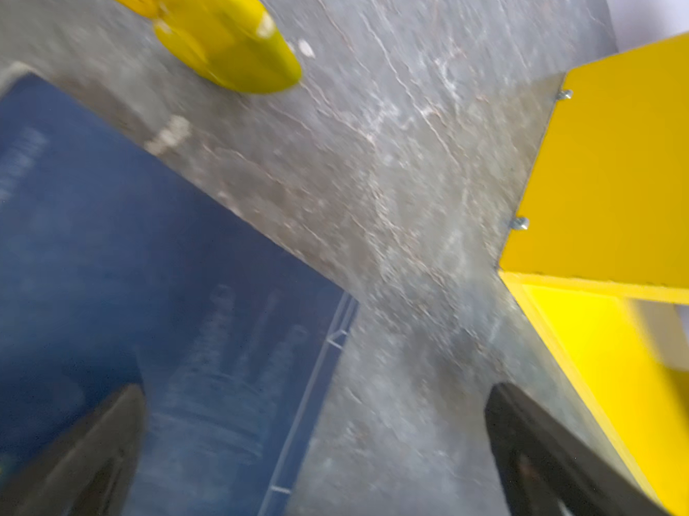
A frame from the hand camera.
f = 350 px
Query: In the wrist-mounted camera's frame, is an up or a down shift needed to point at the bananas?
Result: Up
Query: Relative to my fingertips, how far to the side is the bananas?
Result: 0.022 m left
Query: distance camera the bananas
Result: ~0.098 m
